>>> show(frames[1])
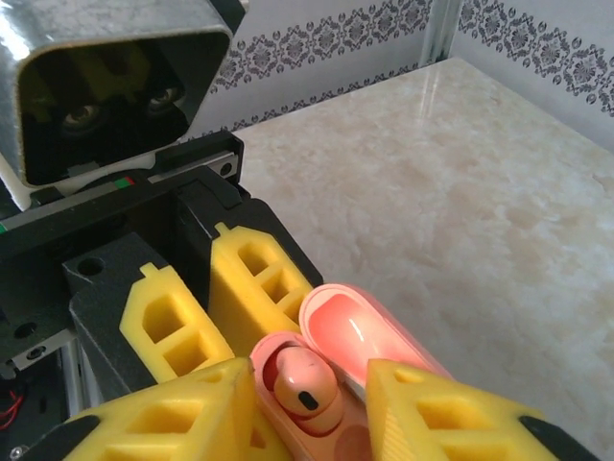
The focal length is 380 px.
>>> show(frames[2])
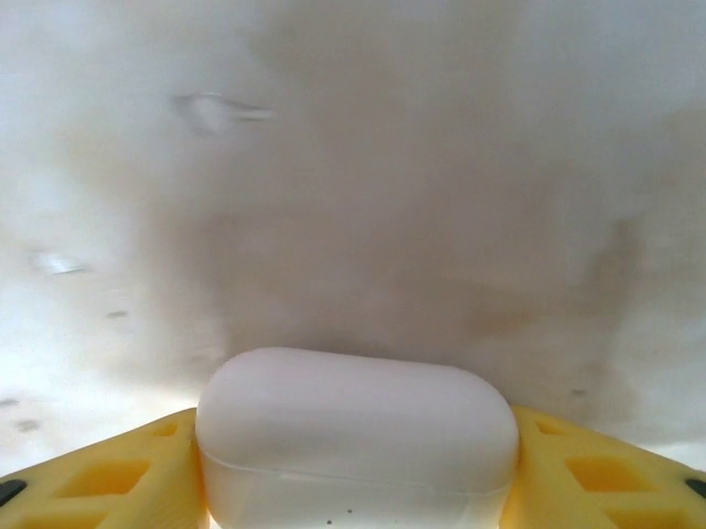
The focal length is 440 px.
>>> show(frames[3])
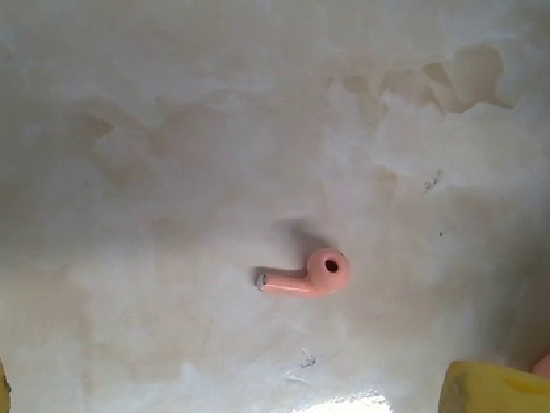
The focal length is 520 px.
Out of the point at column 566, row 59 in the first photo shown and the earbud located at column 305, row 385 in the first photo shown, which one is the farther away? the point at column 566, row 59 in the first photo shown
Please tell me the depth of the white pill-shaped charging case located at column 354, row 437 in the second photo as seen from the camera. 72 mm
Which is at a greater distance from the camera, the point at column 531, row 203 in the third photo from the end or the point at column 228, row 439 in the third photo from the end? the point at column 531, row 203 in the third photo from the end
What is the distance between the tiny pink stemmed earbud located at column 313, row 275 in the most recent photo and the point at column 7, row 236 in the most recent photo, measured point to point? 98 mm
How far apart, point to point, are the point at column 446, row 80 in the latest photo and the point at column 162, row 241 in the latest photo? 129 mm
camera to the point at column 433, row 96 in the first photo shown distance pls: 641 mm
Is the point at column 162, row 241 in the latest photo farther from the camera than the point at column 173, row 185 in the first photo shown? yes
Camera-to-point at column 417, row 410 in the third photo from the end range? 67 mm
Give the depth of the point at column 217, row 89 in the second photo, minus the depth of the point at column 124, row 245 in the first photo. -28 mm
